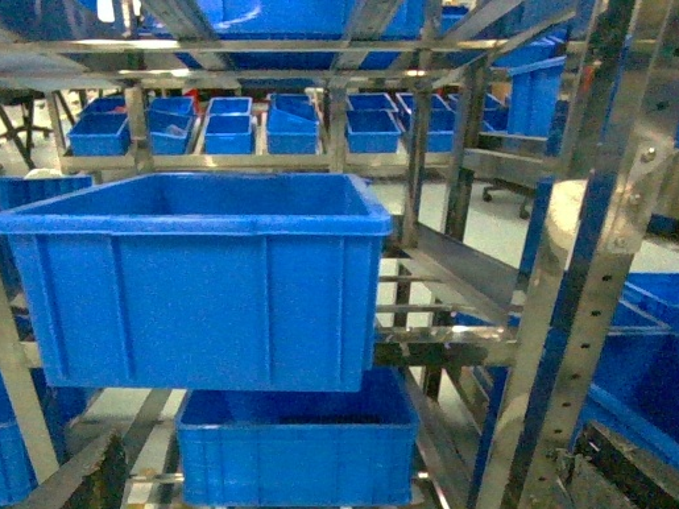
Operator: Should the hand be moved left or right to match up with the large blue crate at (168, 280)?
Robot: left
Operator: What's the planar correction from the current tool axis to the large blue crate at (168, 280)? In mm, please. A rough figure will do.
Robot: left 128; down 134
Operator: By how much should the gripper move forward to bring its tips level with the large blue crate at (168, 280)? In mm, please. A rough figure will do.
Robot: 358
